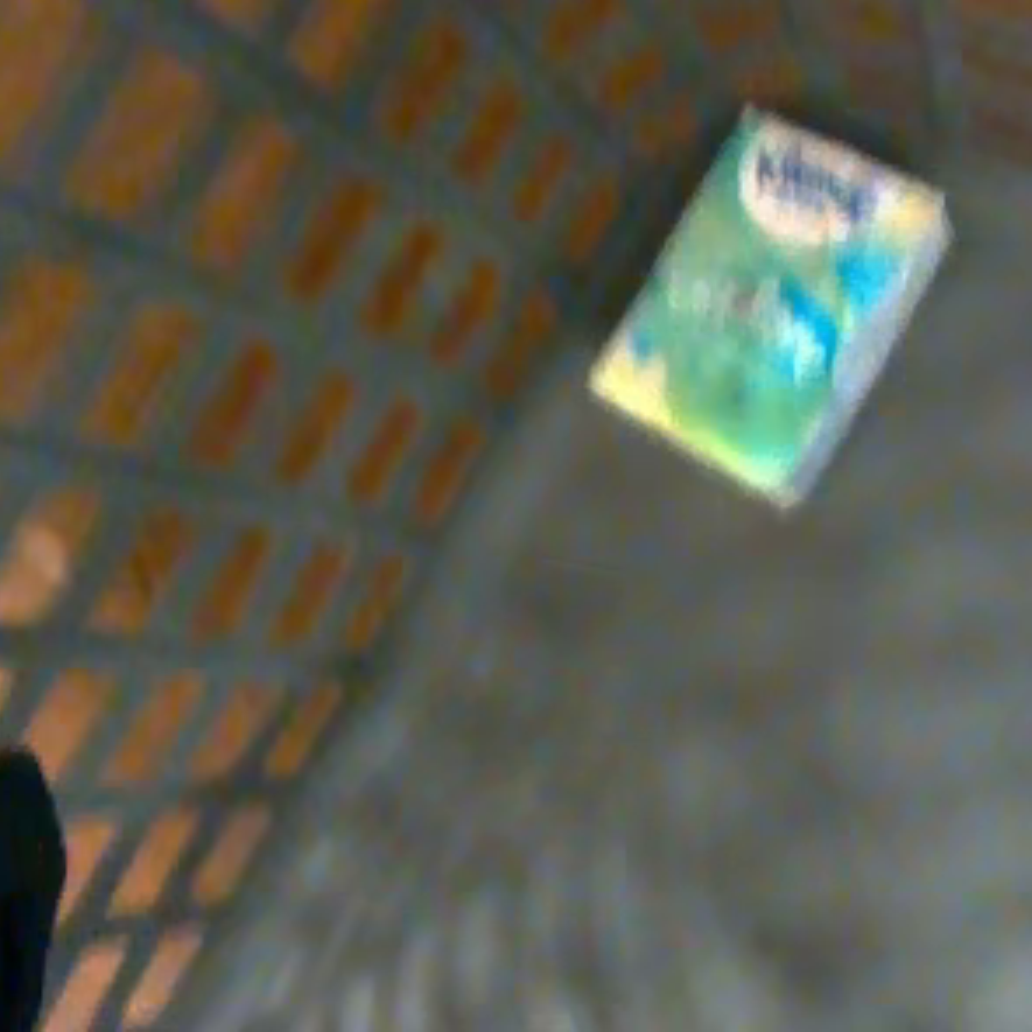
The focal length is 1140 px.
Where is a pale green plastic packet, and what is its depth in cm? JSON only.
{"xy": [746, 351], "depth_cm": 27.3}
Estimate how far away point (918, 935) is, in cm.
24.6
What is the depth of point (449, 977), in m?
0.29
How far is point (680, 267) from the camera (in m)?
0.28
